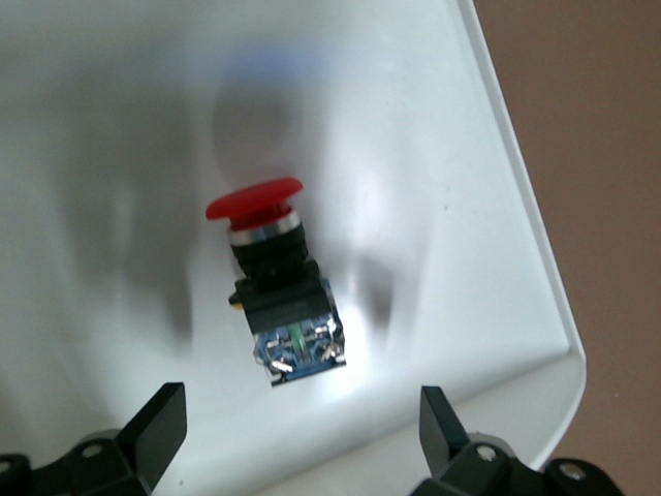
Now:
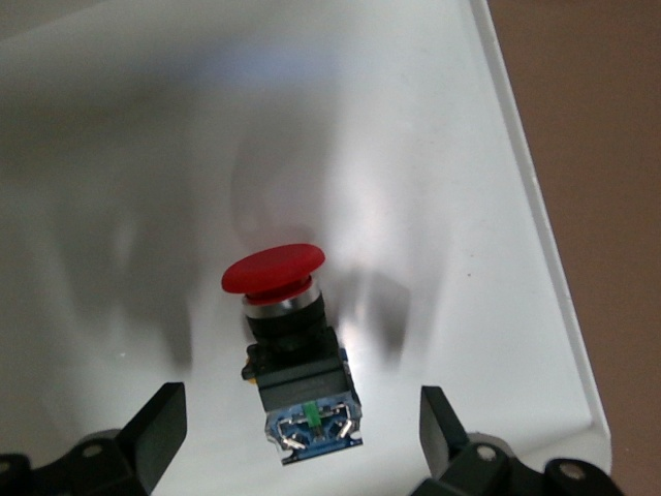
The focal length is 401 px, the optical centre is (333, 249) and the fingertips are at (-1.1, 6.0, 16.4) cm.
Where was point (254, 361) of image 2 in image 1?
[241, 290]
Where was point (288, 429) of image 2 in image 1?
[276, 352]
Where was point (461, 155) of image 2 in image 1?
[433, 89]
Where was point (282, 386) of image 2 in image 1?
[267, 310]
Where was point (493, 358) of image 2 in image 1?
[473, 291]
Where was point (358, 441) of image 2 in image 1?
[342, 363]
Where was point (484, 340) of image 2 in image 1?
[464, 274]
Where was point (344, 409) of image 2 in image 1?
[327, 332]
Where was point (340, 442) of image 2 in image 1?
[325, 364]
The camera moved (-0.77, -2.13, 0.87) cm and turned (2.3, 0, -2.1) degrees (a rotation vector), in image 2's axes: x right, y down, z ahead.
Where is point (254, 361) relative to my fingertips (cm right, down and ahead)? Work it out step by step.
Same point in image 1: (241, 290)
Lens distortion: small
Without the rotation = (241, 290) rotated by (-2.3, 0, 2.1) degrees = (239, 303)
Disparity in y = 303 - 361 = -58 px
Pixels from centre = 303 - 249 = 54 px
Depth = (focal length * move down - pixels from centre * move ahead) / disparity = (401 * (-2.13) - 54 * 0.87) / (-58) = (-854.13 - 46.98) / (-58) = -901.11 / (-58) = 15.5 cm
Right of the camera = (x - centre x) * depth / focal length = (254 - 333) * 15.5 / 401 = -3.1 cm
Down from the camera = (y - centre y) * depth / focal length = (361 - 249) * 15.5 / 401 = 4.3 cm
Offset = (right, down, depth) - fingertips = (-3.1, 4.3, 15.5) - (-1.1, 6.0, 16.4) = (-2.0, -1.7, -0.9) cm
Is that point where the fingertips would close? maybe
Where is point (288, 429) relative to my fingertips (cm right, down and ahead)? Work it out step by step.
Same point in image 1: (276, 352)
Lens distortion: small
Without the rotation = (276, 352) rotated by (-2.3, 0, 2.1) degrees = (271, 367)
Disparity in y = 367 - 429 = -62 px
Pixels from centre = 367 - 249 = 118 px
Depth = (focal length * move down - pixels from centre * move ahead) / disparity = (401 * (-2.13) - 118 * 0.87) / (-62) = (-854.13 - 102.66) / (-62) = -956.79 / (-62) = 15.4 cm
Right of the camera = (x - centre x) * depth / focal length = (288 - 333) * 15.4 / 401 = -1.7 cm
Down from the camera = (y - centre y) * depth / focal length = (429 - 249) * 15.4 / 401 = 6.9 cm
Offset = (right, down, depth) - fingertips = (-1.7, 6.9, 15.4) - (-1.1, 6.0, 16.4) = (-0.6, 0.9, -1.0) cm
Is that point where the fingertips would close? yes
